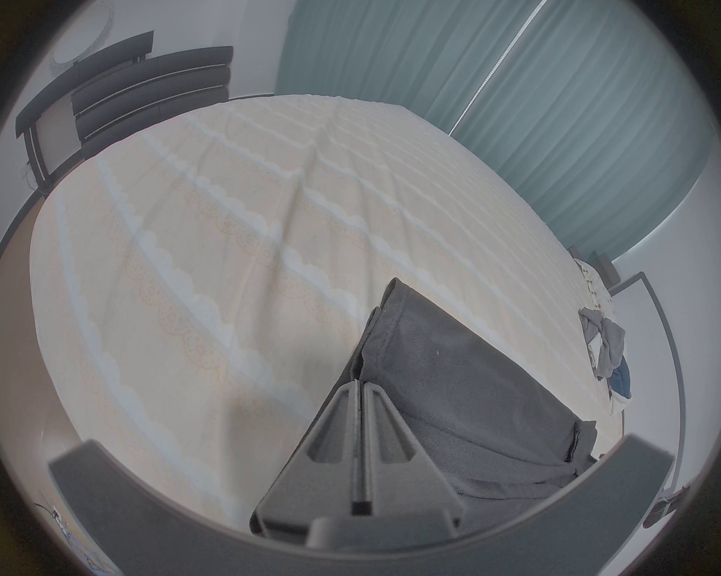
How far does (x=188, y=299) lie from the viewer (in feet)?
0.334

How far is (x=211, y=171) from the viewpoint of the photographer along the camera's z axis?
0.522 ft

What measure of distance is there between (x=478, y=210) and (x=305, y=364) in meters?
0.428

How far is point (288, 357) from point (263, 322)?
0.090ft

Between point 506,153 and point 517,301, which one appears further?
point 506,153

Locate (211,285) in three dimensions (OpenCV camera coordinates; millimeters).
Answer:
(-100, -2, 112)

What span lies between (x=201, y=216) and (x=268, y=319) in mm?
111

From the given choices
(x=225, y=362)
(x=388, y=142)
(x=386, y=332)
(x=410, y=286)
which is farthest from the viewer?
(x=388, y=142)

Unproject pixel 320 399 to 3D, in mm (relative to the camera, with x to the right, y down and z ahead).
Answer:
(-24, 69, 108)

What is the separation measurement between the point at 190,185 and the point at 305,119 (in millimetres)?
283

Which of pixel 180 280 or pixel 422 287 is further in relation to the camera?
pixel 422 287

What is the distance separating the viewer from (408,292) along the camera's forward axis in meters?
0.157

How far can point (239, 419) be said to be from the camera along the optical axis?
8.5 cm

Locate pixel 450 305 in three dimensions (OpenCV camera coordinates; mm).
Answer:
(94, 18, 187)

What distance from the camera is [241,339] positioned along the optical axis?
10.3cm

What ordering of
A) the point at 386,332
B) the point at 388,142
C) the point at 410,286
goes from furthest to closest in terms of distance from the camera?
1. the point at 388,142
2. the point at 410,286
3. the point at 386,332

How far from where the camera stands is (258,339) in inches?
4.28

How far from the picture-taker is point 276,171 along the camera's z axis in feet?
0.628

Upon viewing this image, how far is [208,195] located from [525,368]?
1.322 feet

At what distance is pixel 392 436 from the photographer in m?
0.057

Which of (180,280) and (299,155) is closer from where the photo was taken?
(180,280)

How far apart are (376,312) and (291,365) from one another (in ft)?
0.231

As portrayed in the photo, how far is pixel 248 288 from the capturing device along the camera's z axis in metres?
0.120
